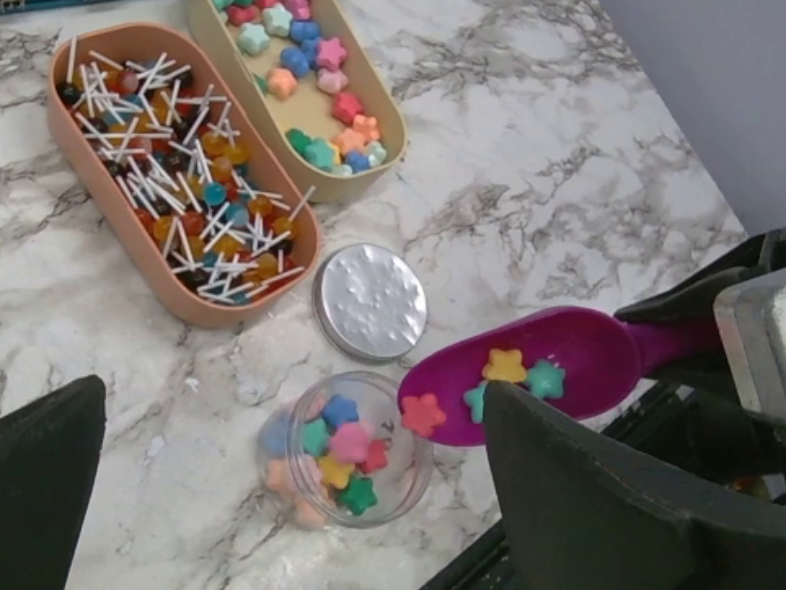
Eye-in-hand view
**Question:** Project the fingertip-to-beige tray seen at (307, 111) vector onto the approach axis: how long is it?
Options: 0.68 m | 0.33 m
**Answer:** 0.33 m

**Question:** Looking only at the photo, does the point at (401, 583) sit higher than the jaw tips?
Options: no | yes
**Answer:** no

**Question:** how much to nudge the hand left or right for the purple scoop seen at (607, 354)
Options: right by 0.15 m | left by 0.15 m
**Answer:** right by 0.15 m

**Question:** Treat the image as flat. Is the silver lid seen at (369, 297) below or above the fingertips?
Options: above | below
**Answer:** above

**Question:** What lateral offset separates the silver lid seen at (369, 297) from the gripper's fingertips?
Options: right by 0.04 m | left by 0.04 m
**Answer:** right by 0.04 m

